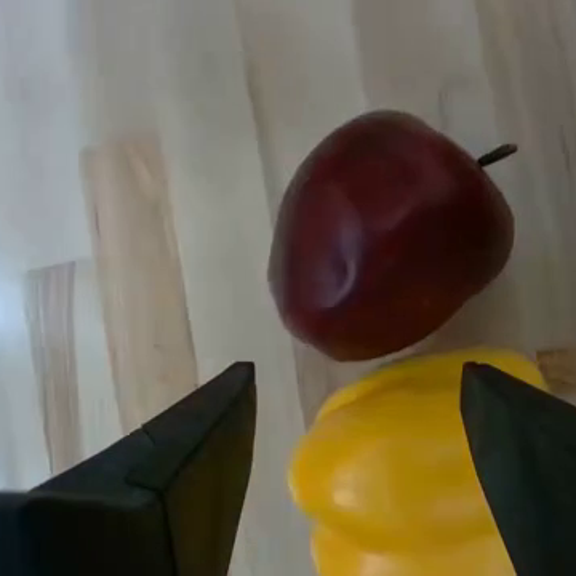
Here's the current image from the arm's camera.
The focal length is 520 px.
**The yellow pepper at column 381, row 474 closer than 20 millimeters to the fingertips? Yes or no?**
No

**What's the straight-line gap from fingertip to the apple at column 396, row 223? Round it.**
4 centimeters

